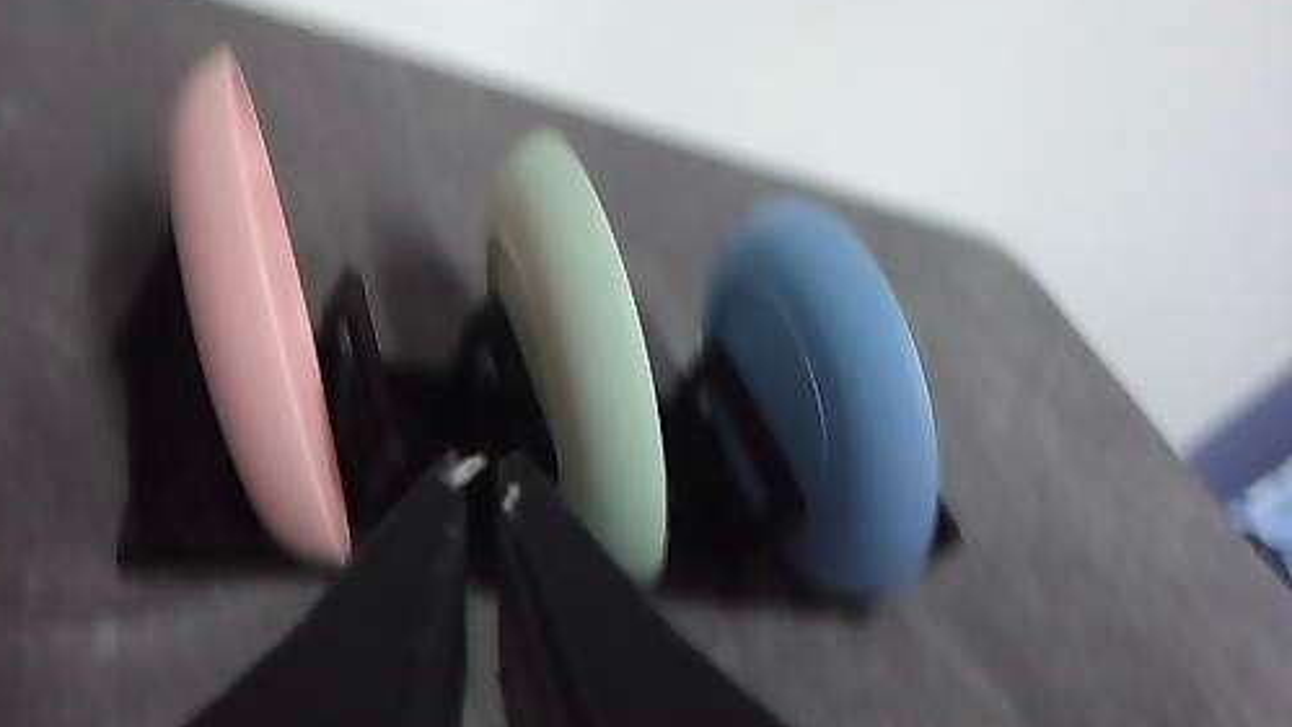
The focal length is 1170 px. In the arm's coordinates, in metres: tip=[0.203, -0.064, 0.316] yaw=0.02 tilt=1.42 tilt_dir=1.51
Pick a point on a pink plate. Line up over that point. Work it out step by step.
Pink plate: at (247, 303)
Where the gripper would land: below the picture
Gap right in the picture: about -0.013 m
Gap up in the picture: about 0.198 m
Picture right, in the arm's axes = (cos(yaw), sin(yaw)) = (cos(0.02), sin(0.02)) = (1.000, 0.020)
Picture up, in the arm's axes = (-sin(yaw), cos(yaw)) = (-0.020, 1.000)
Move = gap right * picture right + gap up * picture up = -0.013 * (1.000, 0.020) + 0.198 * (-0.020, 1.000) = (-0.017, 0.198) m
Goal = tip + move = (0.203, -0.064) + (-0.017, 0.198) = (0.186, 0.134) m
Length of the move = sqrt((-0.017)^2 + 0.198^2) = 0.199 m
Lined up already (within 0.02 m)? 0.199 >= 0.02, so no
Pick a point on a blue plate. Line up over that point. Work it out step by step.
Blue plate: at (806, 316)
Where the gripper would land: below the picture
Gap right in the picture: about 0.216 m
Gap up in the picture: about 0.322 m
Picture right, in the arm's axes = (cos(yaw), sin(yaw)) = (cos(0.02), sin(0.02)) = (1.000, 0.020)
Picture up, in the arm's axes = (-sin(yaw), cos(yaw)) = (-0.020, 1.000)
Move = gap right * picture right + gap up * picture up = 0.216 * (1.000, 0.020) + 0.322 * (-0.020, 1.000) = (0.210, 0.326) m
Goal = tip + move = (0.203, -0.064) + (0.210, 0.326) = (0.413, 0.262) m
Length of the move = sqrt(0.210^2 + 0.326^2) = 0.388 m
Lined up already (within 0.02 m)? 0.388 >= 0.02, so no
